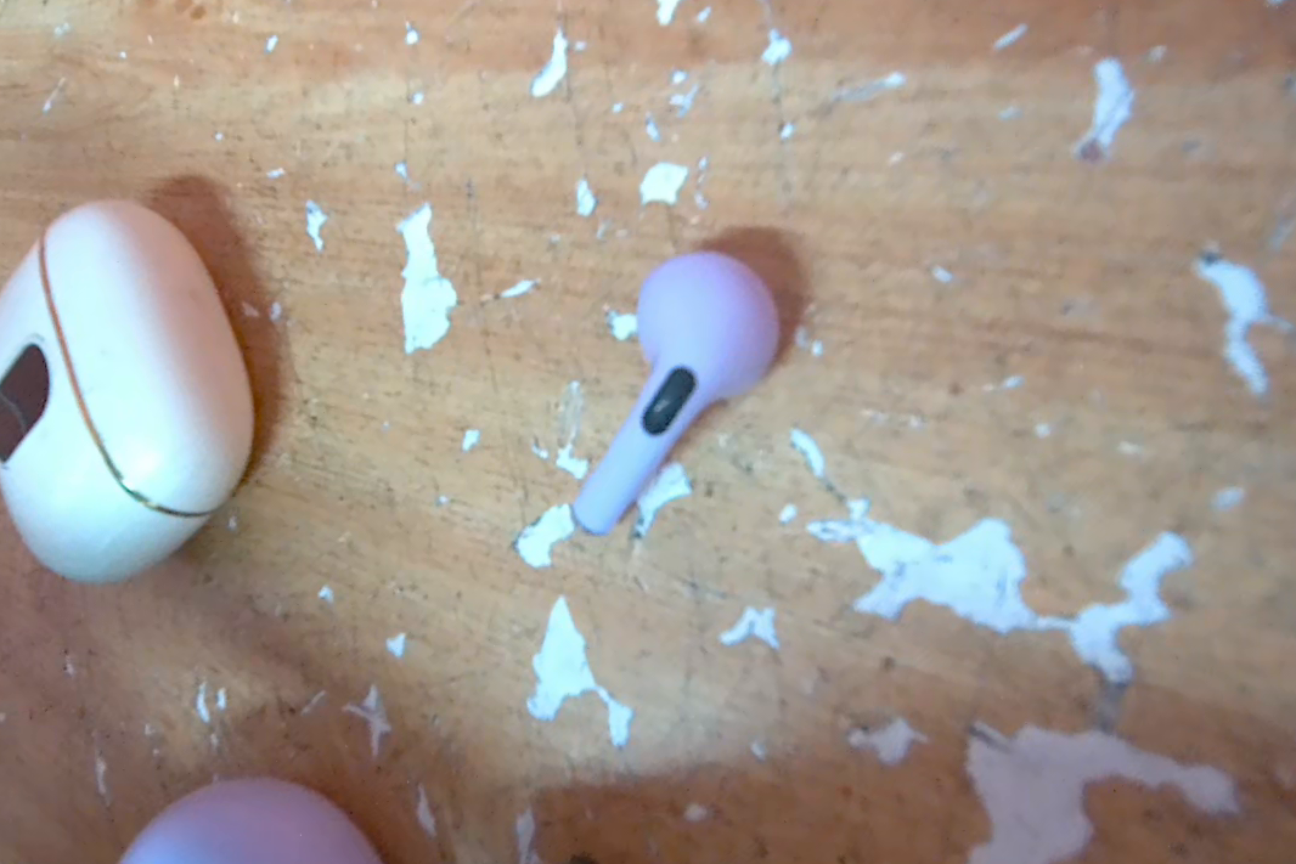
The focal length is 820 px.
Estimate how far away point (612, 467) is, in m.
0.092
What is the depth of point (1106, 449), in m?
0.077
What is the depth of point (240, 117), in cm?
14.2
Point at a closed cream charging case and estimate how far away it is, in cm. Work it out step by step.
Pixel: (117, 391)
Opposite edges: (54, 221), (166, 556)
Size in the image = sqrt((166 - 54)^2 + (556 - 221)^2) = 353 px
Physical size: about 5.1 cm
Depth = focal length * physical size / size in the image = 820 * 5.1 / 353 = 11.8 cm
